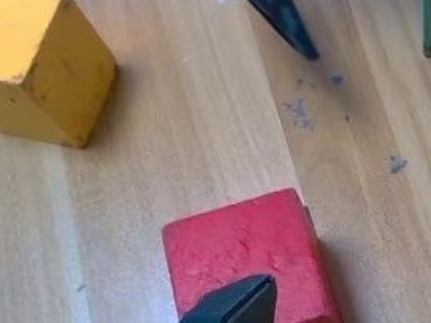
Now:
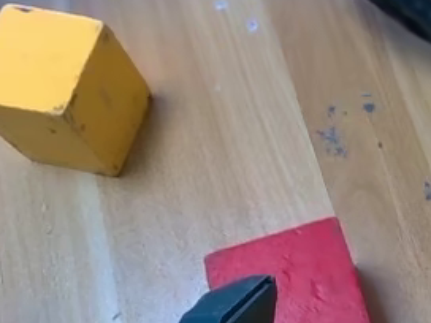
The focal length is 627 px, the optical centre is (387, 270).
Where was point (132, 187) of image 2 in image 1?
[97, 159]
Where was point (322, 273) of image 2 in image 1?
[279, 244]
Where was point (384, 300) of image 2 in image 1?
[347, 272]
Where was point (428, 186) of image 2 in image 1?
[393, 159]
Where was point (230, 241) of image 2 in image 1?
[193, 212]
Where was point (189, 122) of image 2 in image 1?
[155, 94]
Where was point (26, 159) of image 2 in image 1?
out of view
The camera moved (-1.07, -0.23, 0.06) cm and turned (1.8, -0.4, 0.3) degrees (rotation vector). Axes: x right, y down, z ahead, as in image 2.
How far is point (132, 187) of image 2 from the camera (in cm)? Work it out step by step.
Match in image 1: (97, 159)
Lens distortion: small
With the camera's turn undone = (97, 159) rotated by (-1.8, 0.4, -0.3) degrees = (103, 181)
Disparity in x = 103 - 132 = -29 px
Pixels from centre = 103 - 387 = -284 px
Depth = (focal length * move right - pixels from centre * move ahead) / disparity = (627 * (-1.07) - (-284) * 0.06) / (-29) = (-670.89 - (-17.04)) / (-29) = -653.85 / (-29) = 22.5 cm
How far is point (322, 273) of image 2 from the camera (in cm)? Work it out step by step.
Match in image 1: (279, 244)
Lens distortion: small
With the camera's turn undone = (279, 244) rotated by (-1.8, 0.4, -0.3) degrees = (284, 264)
Disparity in x = 284 - 322 = -38 px
Pixels from centre = 284 - 387 = -103 px
Depth = (focal length * move right - pixels from centre * move ahead) / disparity = (627 * (-1.07) - (-103) * 0.06) / (-38) = (-670.89 - (-6.18)) / (-38) = -664.71 / (-38) = 17.5 cm
